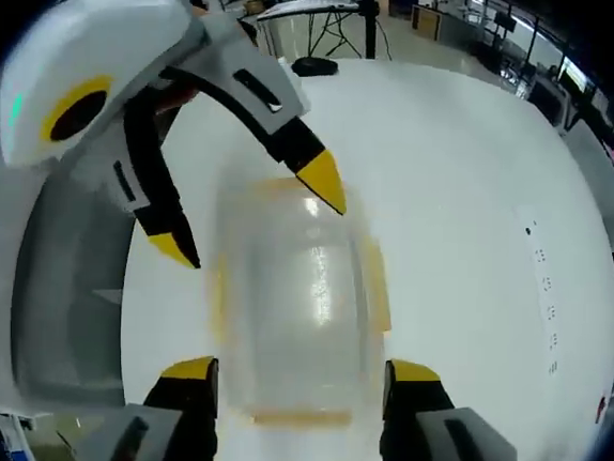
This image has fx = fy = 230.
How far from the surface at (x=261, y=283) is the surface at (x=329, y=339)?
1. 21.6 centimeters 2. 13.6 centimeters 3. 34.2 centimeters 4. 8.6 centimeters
4

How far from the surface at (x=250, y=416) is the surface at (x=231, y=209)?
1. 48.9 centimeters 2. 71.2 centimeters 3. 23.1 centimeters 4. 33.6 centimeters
3

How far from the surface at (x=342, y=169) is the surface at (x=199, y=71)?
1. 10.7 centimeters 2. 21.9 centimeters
2

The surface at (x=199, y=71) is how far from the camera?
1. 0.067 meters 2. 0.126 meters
1

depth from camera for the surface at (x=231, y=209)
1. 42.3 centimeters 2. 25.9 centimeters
2

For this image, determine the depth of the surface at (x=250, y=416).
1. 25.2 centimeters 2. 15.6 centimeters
2

